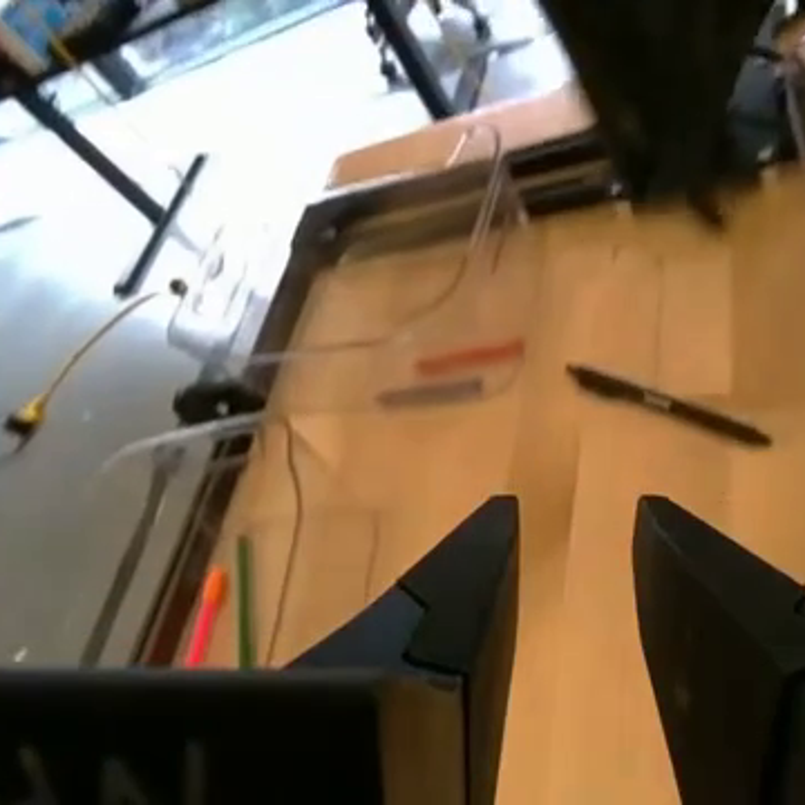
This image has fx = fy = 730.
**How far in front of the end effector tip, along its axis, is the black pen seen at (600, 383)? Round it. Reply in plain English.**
That'd be 0.35 metres.

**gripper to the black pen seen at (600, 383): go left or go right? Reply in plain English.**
Easy: right.

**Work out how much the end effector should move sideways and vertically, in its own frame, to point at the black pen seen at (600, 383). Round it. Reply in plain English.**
The gripper should go 0.04 metres to the right and 0.09 metres down.

